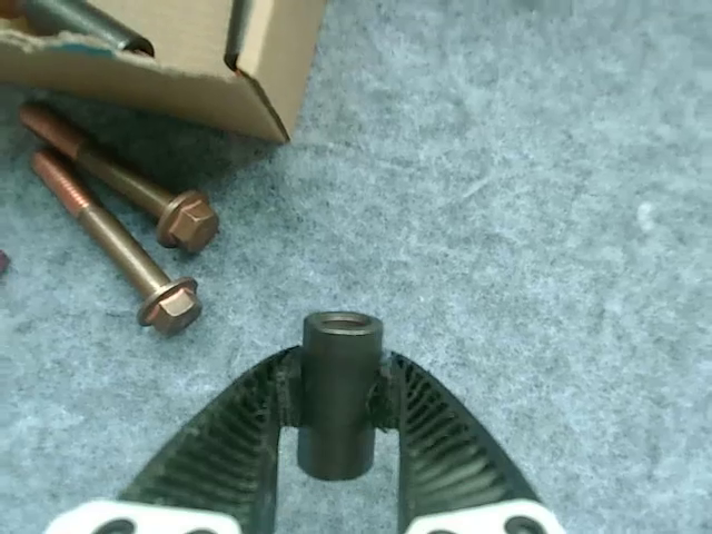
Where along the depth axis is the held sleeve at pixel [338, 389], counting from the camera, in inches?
4.3 inches
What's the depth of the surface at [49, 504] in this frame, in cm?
16.0 centimetres
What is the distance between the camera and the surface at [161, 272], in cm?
15.6 centimetres
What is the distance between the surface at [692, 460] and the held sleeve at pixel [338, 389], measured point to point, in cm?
12.1 centimetres
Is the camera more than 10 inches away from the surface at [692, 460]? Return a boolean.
false
